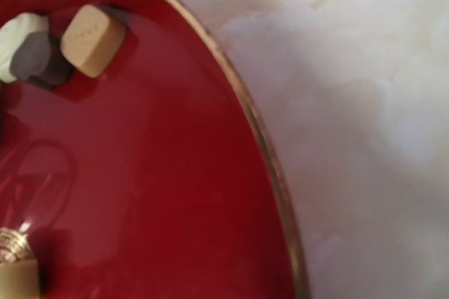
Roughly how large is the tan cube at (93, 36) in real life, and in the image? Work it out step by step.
Actual size ~ 2.4 cm
Endpoints: (75, 66), (107, 15)
Size in the image = sqrt((107 - 75)**2 + (66 - 15)**2) = 60 px
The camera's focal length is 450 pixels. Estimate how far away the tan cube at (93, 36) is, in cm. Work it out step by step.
Distance = focal length * actual size / size in the image = 450 * 2.4 / 60 = 18.0 cm
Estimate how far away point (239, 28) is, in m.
0.15
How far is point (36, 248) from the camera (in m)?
0.17
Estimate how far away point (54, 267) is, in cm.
16.1
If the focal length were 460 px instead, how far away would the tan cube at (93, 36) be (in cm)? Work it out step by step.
Distance = focal length * actual size / size in the image = 460 * 2.4 / 60 = 18.4 cm
